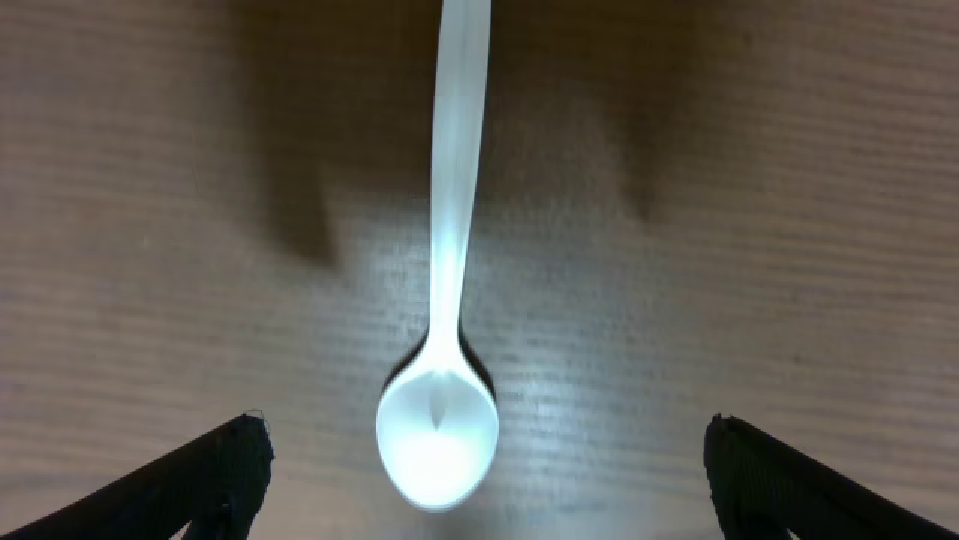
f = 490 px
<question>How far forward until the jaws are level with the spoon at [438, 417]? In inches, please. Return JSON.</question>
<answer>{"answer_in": 1.5}</answer>
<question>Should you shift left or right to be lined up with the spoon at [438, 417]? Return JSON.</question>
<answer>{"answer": "left"}</answer>
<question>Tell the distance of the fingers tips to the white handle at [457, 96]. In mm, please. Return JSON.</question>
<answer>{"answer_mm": 77}</answer>
